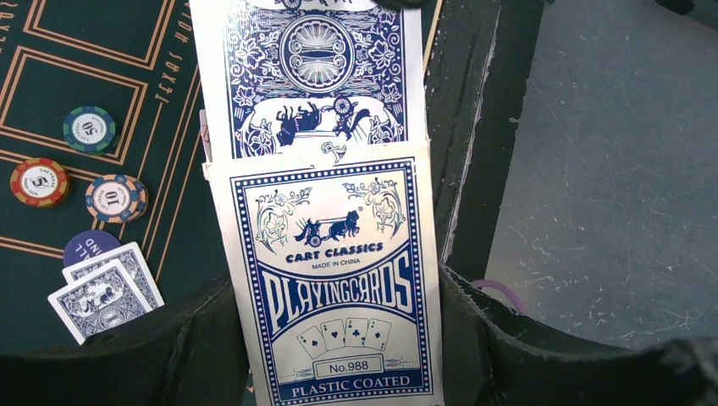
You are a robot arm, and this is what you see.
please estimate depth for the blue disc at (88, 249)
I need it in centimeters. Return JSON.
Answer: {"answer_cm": 31.3}
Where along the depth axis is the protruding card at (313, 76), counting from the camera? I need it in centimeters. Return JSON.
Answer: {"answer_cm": 10.3}
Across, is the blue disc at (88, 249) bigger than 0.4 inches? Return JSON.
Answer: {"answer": true}
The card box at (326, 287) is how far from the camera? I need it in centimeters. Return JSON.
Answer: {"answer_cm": 10.9}
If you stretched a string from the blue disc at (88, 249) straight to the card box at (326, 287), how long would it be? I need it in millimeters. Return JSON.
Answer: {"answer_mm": 307}
